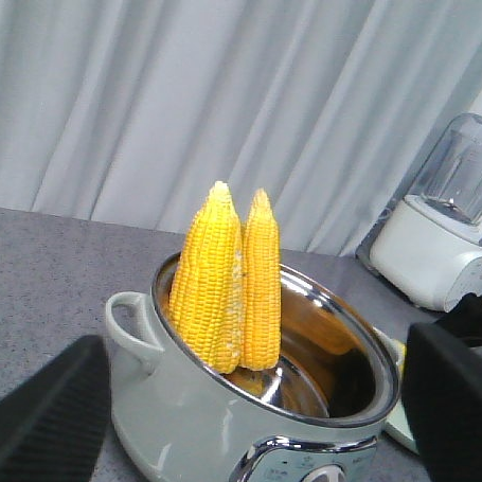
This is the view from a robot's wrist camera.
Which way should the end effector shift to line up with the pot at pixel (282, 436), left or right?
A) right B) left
A

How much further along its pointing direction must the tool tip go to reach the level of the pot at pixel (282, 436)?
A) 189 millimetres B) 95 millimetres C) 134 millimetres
A

